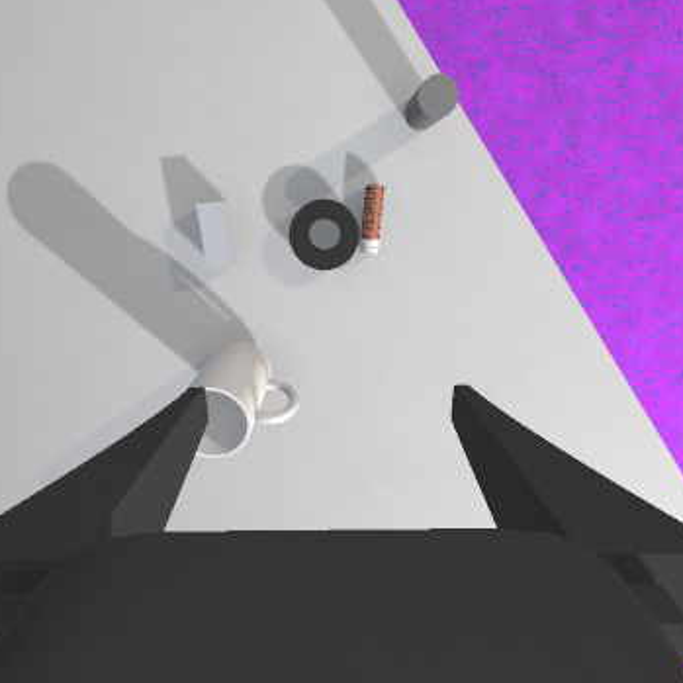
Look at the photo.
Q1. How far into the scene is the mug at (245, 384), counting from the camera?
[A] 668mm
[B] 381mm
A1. B

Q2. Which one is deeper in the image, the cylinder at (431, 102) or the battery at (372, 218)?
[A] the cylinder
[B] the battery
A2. B

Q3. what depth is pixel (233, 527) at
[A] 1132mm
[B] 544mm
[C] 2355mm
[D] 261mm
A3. B

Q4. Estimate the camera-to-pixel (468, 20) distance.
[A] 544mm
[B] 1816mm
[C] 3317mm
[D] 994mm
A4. D

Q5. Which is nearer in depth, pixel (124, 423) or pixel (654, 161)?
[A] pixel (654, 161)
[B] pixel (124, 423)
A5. B

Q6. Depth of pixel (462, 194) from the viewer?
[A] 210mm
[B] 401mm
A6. B

